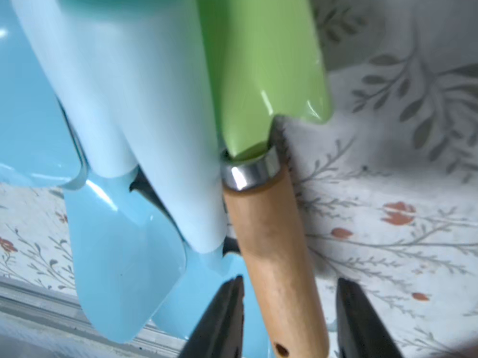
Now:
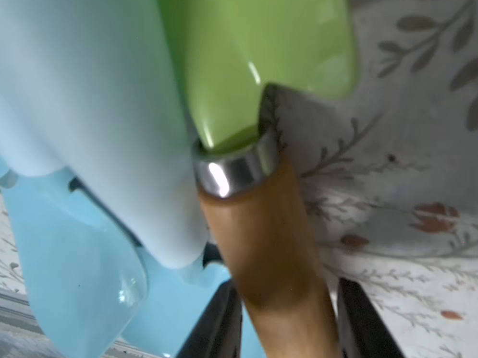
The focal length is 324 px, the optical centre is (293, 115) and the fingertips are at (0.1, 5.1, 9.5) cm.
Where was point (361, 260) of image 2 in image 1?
[348, 249]
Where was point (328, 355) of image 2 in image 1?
[312, 318]
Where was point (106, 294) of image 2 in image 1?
[144, 278]
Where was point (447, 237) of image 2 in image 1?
[409, 229]
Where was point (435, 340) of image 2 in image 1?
[410, 321]
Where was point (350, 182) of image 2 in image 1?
[336, 186]
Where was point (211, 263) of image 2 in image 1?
[228, 253]
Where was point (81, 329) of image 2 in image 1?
[121, 313]
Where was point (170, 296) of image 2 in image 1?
[194, 281]
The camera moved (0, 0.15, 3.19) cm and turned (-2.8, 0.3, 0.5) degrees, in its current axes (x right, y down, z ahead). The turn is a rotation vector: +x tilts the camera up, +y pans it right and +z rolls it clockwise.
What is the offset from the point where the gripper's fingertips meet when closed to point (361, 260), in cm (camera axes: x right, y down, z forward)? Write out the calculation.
Match in image 1: (348, 249)
Lens distortion: small
Corrected for the turn = (348, 249) rotated by (2.8, -0.3, -0.5) degrees = (346, 230)
Disparity in y = 230 - 260 = -30 px
Pixels from centre = 230 - 115 = 115 px
Depth = (focal length · move down - pixels from centre · move ahead) / disparity = (324 · 0.15 - 115 · 3.19) / (-30) = (48.6 - 366.85) / (-30) = -318.25 / (-30) = 10.6 cm
Right of the camera ≈ 2.2 cm
Down from the camera ≈ 4.5 cm
From the fingertips = (right, down, depth) - fingertips = (2.2, 4.5, 10.6) - (0.1, 5.1, 9.5) = (2.1, -0.6, 1.1) cm
Between the fingers? maybe
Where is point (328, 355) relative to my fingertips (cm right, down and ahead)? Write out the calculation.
Match in image 1: (312, 318)
Lens distortion: small
Corrected for the turn = (312, 318) rotated by (2.8, -0.3, -0.5) degrees = (311, 296)
Disparity in y = 296 - 355 = -59 px
Pixels from centre = 296 - 115 = 181 px
Depth = (focal length · move down - pixels from centre · move ahead) / disparity = (324 · 0.15 - 181 · 3.19) / (-59) = (48.6 - 577.39) / (-59) = -528.79 / (-59) = 9.0 cm
Right of the camera ≈ 1.0 cm
Down from the camera ≈ 6.2 cm
From the fingertips = (right, down, depth) - fingertips = (1.0, 6.2, 9.0) - (0.1, 5.1, 9.5) = (0.9, 1.1, -0.5) cm
Between the fingers? yes
